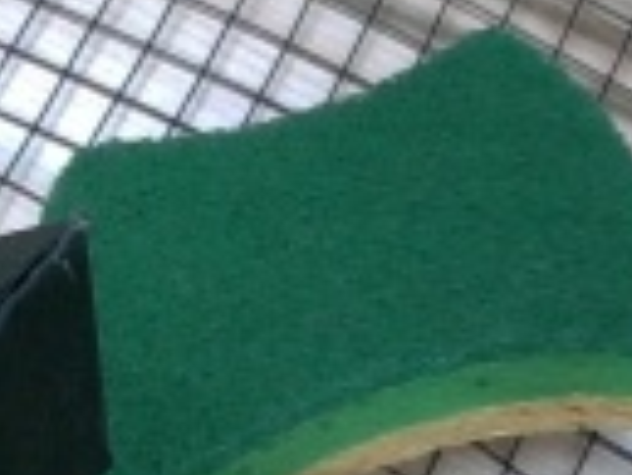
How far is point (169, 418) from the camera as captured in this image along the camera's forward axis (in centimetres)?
16.1

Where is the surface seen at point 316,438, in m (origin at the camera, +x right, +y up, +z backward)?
(0.001, -0.030, -0.161)

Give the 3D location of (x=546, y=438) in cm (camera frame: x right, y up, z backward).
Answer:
(4.4, -3.8, -19.9)

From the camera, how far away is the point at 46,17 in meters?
0.23

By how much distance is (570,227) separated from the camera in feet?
0.54

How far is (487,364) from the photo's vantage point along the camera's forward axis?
15.6cm

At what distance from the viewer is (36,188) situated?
0.23 metres

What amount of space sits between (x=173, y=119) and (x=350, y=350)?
8.3 centimetres

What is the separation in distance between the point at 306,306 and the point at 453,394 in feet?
0.09

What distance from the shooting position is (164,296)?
171 mm

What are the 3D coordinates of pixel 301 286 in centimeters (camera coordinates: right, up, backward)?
(-0.2, -0.7, -16.8)

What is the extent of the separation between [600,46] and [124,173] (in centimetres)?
9.9

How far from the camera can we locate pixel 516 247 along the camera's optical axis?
0.16m

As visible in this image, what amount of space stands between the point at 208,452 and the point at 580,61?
11.2 cm

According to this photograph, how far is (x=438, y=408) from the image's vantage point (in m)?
0.16

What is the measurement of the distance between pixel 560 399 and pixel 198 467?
2.14 inches

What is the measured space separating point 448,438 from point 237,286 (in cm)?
4.1

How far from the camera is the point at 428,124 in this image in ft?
0.60
